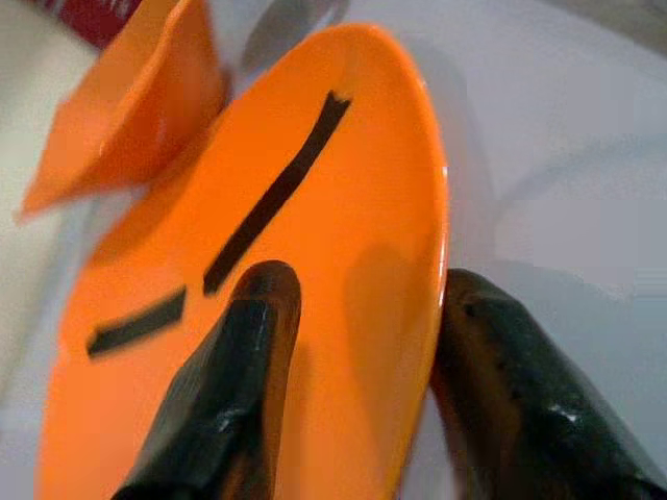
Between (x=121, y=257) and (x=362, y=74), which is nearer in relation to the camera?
(x=362, y=74)

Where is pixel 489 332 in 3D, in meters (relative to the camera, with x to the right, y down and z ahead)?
(0.026, 0.014, 0.071)

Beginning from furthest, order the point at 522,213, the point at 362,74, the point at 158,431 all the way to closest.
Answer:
1. the point at 362,74
2. the point at 522,213
3. the point at 158,431

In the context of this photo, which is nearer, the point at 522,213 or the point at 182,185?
the point at 522,213

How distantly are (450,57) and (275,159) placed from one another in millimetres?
88

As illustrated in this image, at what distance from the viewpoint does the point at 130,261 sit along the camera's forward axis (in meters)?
0.252

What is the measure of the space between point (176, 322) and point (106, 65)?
0.732ft

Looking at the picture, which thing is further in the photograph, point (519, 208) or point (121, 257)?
point (121, 257)

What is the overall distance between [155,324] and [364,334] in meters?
0.136

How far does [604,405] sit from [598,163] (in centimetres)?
5.6

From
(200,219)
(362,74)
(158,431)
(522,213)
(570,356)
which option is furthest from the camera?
(200,219)

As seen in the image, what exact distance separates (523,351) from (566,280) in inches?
1.10

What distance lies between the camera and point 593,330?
3.09 inches

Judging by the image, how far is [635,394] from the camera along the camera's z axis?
7.1cm

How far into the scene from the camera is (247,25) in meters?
0.294

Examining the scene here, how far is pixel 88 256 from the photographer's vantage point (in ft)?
0.959

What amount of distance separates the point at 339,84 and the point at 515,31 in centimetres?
6.8

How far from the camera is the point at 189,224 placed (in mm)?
226

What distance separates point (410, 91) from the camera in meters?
0.127

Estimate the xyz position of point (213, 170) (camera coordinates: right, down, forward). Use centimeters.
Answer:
(-6.6, -4.3, 23.3)

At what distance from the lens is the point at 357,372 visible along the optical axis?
0.345 feet

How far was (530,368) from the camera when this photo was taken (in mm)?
63

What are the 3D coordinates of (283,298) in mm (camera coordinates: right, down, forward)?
(-9, 10, 81)
